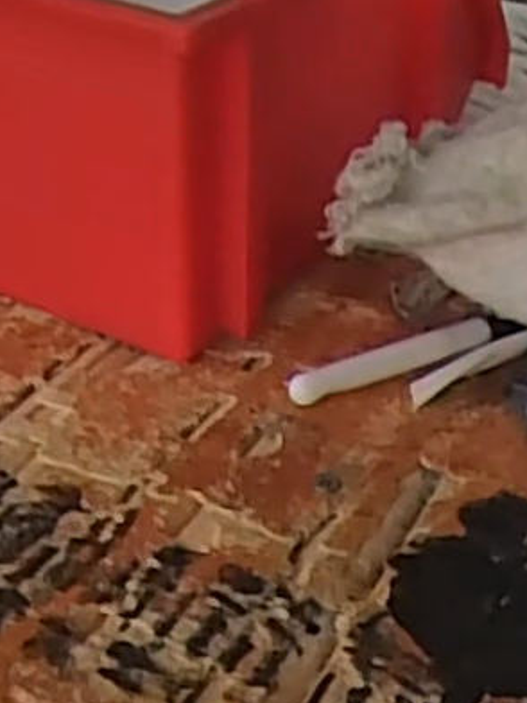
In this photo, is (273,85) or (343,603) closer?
(343,603)

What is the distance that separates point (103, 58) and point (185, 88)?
2.6 cm

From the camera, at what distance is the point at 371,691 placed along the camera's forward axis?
28.0 centimetres

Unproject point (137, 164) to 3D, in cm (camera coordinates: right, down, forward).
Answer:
(-3.5, -5.2, 34.8)

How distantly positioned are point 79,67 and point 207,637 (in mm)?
161

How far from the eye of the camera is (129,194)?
1.161ft

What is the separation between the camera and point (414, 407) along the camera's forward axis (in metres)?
0.38

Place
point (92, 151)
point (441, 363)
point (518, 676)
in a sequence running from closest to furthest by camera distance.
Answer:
1. point (518, 676)
2. point (92, 151)
3. point (441, 363)

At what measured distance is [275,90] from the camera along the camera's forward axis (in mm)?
378

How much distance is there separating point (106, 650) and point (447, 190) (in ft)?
0.48

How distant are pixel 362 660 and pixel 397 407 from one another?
107 millimetres

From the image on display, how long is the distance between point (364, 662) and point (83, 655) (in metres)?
0.07

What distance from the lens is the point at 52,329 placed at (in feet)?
1.35

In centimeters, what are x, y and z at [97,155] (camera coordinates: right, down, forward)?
(-4.7, -5.6, 35.4)

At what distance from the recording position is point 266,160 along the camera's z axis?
0.39m

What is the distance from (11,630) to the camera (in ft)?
0.97

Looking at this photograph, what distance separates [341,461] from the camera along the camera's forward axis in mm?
353

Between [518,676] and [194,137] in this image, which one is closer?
[518,676]

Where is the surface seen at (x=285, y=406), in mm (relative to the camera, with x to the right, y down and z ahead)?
(7, 17, 374)

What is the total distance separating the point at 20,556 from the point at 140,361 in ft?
0.32

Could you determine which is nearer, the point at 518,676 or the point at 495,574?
the point at 518,676

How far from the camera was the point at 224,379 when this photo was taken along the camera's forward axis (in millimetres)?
388

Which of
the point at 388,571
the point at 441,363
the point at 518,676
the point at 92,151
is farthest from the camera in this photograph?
the point at 441,363
